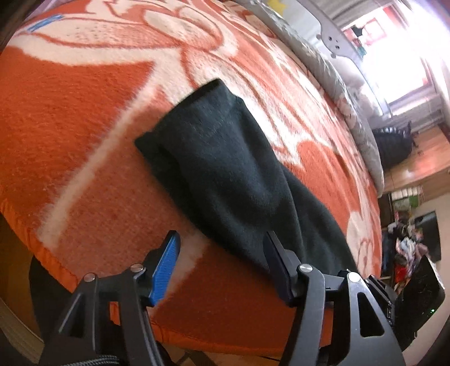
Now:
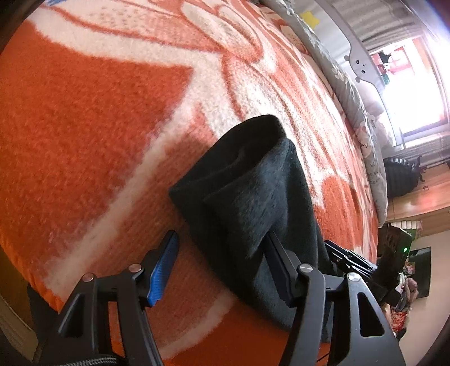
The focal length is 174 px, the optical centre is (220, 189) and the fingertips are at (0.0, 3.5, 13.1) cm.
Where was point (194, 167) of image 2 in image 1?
[155, 126]
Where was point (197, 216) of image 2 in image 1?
[155, 155]
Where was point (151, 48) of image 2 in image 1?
[119, 52]
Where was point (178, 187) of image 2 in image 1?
[140, 137]
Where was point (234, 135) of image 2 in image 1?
[186, 100]
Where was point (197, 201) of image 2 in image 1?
[154, 145]
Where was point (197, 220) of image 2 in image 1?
[156, 158]
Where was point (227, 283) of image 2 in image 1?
[196, 224]
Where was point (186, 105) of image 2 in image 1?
[148, 87]
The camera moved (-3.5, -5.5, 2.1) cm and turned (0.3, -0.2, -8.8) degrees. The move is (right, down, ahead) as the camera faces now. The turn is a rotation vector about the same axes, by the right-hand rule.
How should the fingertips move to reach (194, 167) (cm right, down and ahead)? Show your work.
Same point in image 1: (155, 126)
Lens distortion: too large to triangulate
Depth by eye ≈ 13.1 cm
Right of the camera = (x - centre x) × depth / focal length = (194 - 220) × 13.1 / 174 = -2.0 cm
Down from the camera = (y - centre y) × depth / focal length = (167 - 189) × 13.1 / 174 = -1.7 cm
From the fingertips = (right, down, depth) - fingertips = (-2.0, -1.7, 13.1) - (0.0, 3.5, 13.1) = (-2.0, -5.2, 0.0) cm
Would closing now pinch that exact spot? no
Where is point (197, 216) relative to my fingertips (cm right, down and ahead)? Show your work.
Same point in image 1: (155, 155)
Lens distortion: small
With the camera's turn undone = (155, 155) rotated by (-0.3, 0.2, 8.8) degrees = (162, 147)
Parallax in y = 147 - 216 = -69 px
Pixels from centre = 147 - 189 = -42 px
Depth = (focal length × move down - pixels from centre × move ahead) / parallax = (174 × (-5.5) - (-42) × 2.1) / (-69) = (-957 - (-88.2)) / (-69) = -868.8 / (-69) = 12.6 cm
Right of the camera = (x - centre x) × depth / focal length = (197 - 220) × 12.6 / 174 = -1.7 cm
Down from the camera = (y - centre y) × depth / focal length = (216 - 189) × 12.6 / 174 = 2.0 cm
From the fingertips = (right, down, depth) - fingertips = (-1.7, 2.0, 12.6) - (0.0, 3.5, 13.1) = (-1.7, -1.5, -0.5) cm
Would closing now pinch that exact spot? maybe
